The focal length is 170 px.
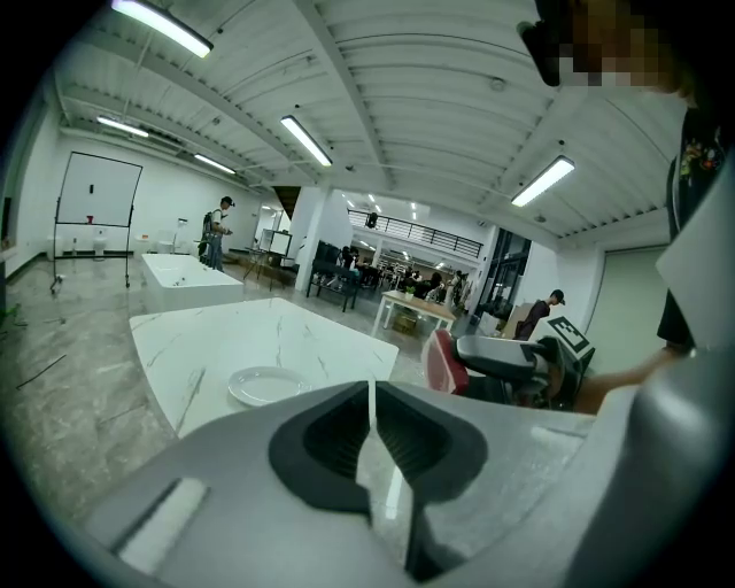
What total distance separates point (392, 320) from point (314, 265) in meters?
2.121

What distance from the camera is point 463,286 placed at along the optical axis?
536.2 centimetres

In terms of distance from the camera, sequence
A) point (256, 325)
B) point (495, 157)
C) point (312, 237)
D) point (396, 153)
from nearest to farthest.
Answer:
point (256, 325) → point (495, 157) → point (396, 153) → point (312, 237)

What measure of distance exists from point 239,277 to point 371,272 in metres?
3.354

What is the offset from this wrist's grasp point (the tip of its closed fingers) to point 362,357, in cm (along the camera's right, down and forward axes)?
(-3.4, 17.8, 49.8)

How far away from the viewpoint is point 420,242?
15.660 ft

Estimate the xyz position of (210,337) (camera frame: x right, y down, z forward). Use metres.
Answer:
(-0.474, 0.128, 0.404)

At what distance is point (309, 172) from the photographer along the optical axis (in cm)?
353.3

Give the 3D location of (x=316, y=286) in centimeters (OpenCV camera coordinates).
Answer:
(-139.9, -20.6, 446.1)

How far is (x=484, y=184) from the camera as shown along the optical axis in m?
2.356

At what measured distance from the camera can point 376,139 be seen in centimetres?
206.4

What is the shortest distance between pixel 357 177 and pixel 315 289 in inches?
115.77

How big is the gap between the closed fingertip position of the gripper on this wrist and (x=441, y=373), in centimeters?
8.3

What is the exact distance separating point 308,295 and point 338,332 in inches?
132.25

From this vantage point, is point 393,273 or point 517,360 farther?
point 393,273

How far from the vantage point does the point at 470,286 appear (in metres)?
5.273

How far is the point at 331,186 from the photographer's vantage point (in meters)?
3.814

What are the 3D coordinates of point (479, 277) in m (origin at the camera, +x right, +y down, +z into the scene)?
(3.530, -0.546, 5.012)

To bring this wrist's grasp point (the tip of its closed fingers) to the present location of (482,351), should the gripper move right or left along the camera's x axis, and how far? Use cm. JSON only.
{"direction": "right", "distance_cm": 9.6}

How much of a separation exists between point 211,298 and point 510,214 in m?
4.916

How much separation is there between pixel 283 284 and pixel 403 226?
3.689 meters

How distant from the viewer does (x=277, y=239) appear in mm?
3277

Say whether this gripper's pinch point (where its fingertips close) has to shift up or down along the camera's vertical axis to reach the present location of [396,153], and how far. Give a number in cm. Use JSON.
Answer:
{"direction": "up", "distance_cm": 237.6}

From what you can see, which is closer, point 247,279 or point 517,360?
point 517,360

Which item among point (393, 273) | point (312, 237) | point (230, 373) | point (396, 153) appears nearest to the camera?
point (230, 373)

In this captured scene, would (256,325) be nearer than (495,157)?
Yes

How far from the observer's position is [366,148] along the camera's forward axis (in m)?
2.447
